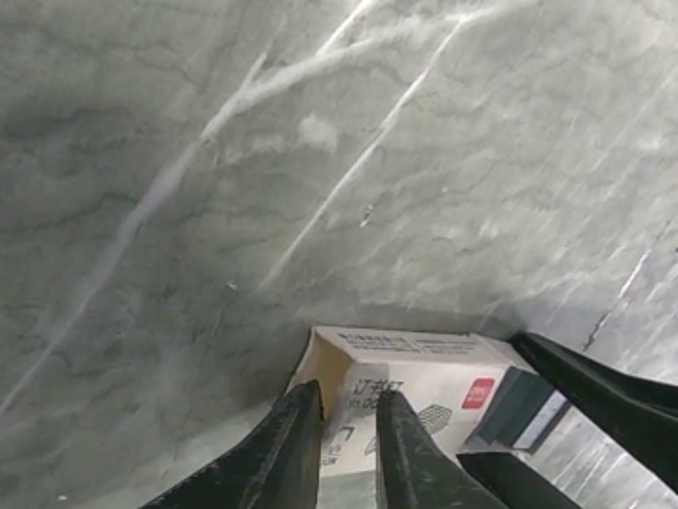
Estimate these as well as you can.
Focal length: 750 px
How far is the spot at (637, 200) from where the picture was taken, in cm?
In this image, the depth of the spot at (637, 200) is roughly 20.7 cm.

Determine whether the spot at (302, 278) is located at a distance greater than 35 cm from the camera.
no

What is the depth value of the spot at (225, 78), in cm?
The depth of the spot at (225, 78) is 11.1 cm.

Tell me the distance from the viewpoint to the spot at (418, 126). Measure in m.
From the viewpoint of this photo, the spot at (418, 126) is 0.140 m away.

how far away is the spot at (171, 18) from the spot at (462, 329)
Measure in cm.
In the real scene, the spot at (462, 329) and the spot at (171, 18) are separated by 11.2 cm, point to point.

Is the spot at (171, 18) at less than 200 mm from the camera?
yes

